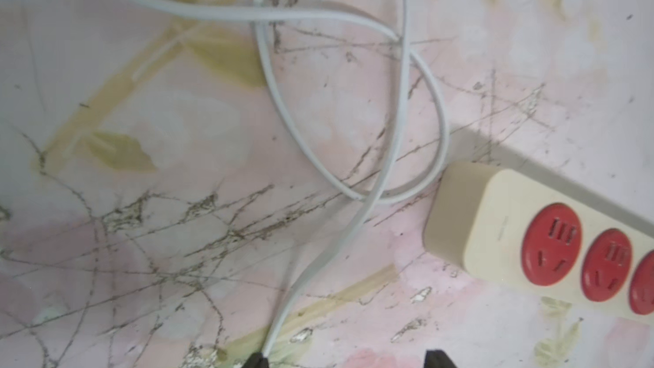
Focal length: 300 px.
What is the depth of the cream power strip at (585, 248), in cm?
14.4
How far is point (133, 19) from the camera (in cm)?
9.7
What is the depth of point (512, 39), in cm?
14.8
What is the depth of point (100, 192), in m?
0.102
